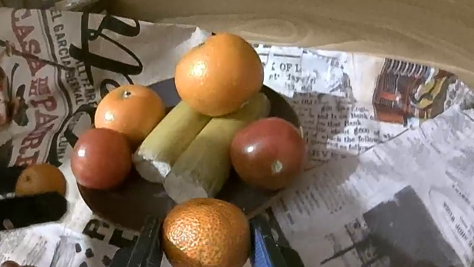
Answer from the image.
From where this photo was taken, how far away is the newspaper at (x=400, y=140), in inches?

8.8 in.

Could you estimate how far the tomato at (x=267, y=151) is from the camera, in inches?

6.7 in, roughly.

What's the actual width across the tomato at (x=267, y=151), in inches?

That'd be about 1.9 in.

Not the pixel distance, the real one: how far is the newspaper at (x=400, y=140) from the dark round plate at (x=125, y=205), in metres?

Looks like 0.250 m.

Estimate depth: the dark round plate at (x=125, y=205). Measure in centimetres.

It's about 20.3 cm away.

